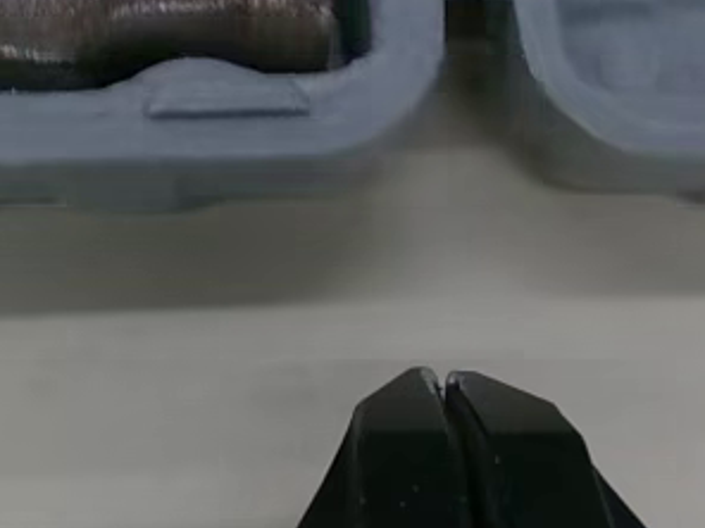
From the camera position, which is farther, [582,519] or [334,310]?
[334,310]

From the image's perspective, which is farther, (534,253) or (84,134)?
(534,253)

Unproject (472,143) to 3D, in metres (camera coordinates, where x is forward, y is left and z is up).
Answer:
(0.118, -0.015, 0.015)

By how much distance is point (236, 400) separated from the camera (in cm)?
10.7

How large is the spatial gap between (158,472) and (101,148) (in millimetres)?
38

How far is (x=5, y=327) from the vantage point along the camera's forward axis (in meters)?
0.107

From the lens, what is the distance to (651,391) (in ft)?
0.371

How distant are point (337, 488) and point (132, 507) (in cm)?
3.4

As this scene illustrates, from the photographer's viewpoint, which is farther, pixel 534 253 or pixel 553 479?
pixel 534 253

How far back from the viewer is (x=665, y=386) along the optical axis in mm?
113

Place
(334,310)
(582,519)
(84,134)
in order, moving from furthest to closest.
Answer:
(334,310) > (84,134) > (582,519)

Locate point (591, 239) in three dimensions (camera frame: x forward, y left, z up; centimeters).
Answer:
(11.7, -3.0, 0.3)

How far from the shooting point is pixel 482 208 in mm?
116

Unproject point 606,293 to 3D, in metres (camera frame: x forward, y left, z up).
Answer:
(0.115, -0.032, -0.004)

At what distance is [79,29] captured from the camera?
95mm

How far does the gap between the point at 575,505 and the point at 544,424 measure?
14mm

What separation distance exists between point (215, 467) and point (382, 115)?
44 millimetres

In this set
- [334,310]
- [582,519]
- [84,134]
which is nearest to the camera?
[582,519]

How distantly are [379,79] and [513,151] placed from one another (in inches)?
1.21

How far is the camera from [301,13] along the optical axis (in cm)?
9.7

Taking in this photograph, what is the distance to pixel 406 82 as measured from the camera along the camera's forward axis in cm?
9.4

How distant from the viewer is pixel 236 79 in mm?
92

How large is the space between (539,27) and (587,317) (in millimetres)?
37
